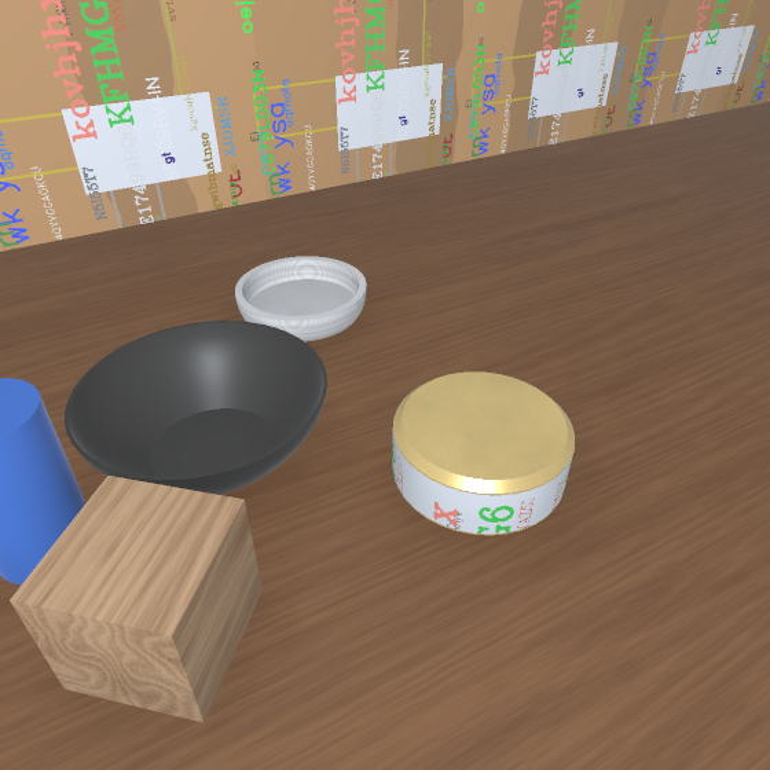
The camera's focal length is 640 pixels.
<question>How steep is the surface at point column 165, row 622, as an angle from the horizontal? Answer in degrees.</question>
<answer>0 degrees</answer>
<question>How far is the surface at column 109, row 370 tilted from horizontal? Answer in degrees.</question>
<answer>71 degrees</answer>
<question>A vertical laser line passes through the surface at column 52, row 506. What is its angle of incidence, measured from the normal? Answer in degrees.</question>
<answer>90 degrees</answer>
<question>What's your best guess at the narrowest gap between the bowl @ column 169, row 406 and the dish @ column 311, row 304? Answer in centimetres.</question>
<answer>5 cm</answer>
